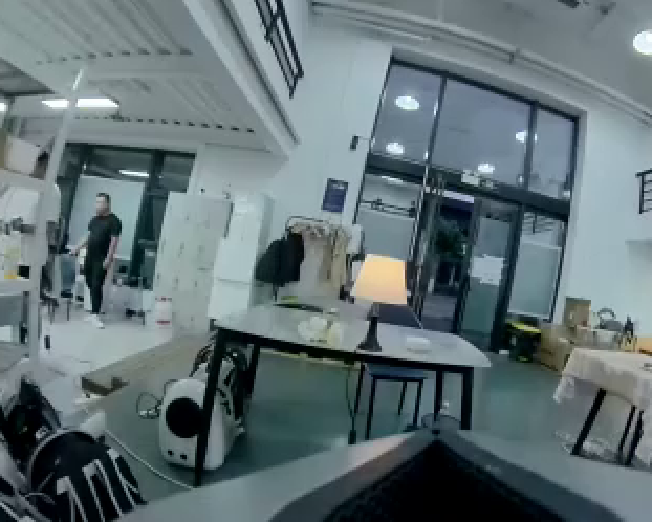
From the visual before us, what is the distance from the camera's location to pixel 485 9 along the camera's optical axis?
3.767 m

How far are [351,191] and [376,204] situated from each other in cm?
46.4

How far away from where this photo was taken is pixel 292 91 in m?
4.512

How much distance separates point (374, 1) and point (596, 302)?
5.941 meters

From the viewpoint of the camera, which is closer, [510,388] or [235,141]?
[510,388]

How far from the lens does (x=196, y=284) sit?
4.284m

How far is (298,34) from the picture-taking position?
421.1 cm

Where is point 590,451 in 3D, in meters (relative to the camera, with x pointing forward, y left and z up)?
(1.420, -1.685, -1.329)

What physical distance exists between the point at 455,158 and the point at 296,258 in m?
2.879

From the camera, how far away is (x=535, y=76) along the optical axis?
13.444 ft

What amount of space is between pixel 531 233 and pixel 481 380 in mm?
2815

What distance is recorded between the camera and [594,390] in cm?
140.3

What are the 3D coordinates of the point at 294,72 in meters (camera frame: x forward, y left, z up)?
(4.412, 0.574, 2.722)

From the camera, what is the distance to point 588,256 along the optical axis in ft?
12.686

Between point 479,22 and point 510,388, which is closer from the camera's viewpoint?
point 510,388

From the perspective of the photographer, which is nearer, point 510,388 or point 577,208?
point 510,388

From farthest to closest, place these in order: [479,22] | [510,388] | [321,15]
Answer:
[321,15] → [479,22] → [510,388]

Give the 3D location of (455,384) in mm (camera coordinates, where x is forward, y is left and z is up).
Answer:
(2904, -1275, -1287)

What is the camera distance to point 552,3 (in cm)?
307.1

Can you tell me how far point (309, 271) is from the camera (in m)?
4.382

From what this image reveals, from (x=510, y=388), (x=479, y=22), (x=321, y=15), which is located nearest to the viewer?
(x=510, y=388)

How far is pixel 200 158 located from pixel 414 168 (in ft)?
10.426

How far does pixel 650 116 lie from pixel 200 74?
6912mm
